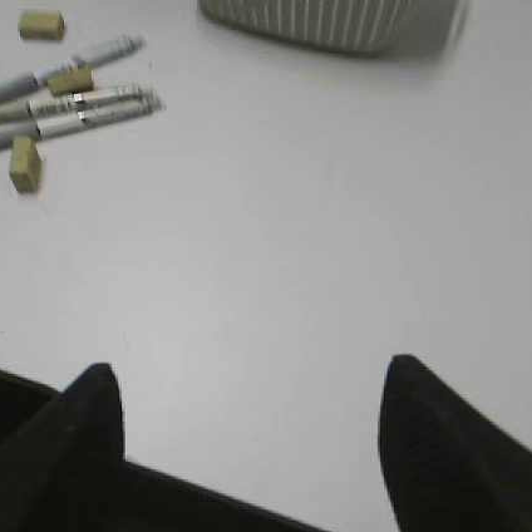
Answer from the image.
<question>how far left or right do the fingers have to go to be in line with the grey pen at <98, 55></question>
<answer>Left by 0.116 m</answer>
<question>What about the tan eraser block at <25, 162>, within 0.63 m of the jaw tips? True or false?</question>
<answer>True</answer>
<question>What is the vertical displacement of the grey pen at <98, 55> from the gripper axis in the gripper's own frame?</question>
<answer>Up by 0.031 m</answer>
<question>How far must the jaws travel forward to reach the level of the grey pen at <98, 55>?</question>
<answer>~0.421 m</answer>
